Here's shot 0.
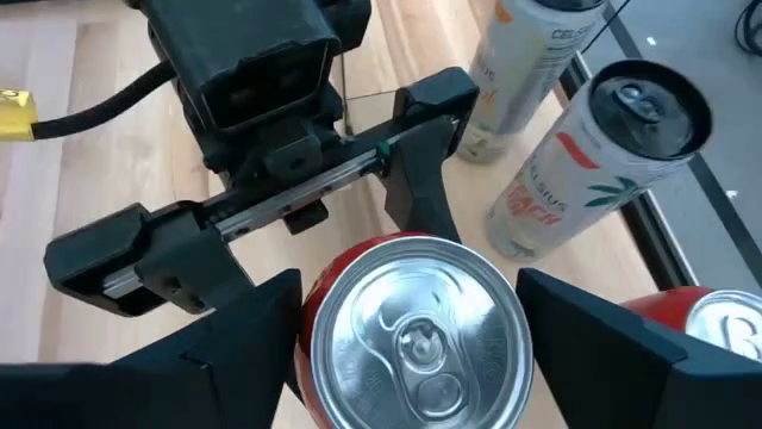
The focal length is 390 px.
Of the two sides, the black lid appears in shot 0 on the right.
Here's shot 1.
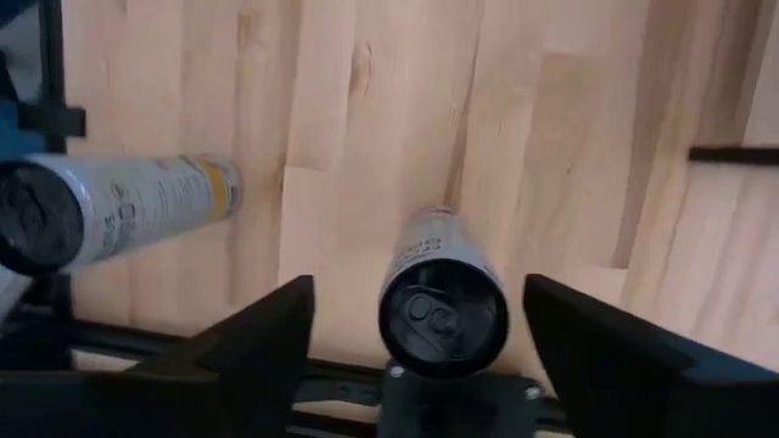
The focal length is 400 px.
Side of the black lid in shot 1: left.
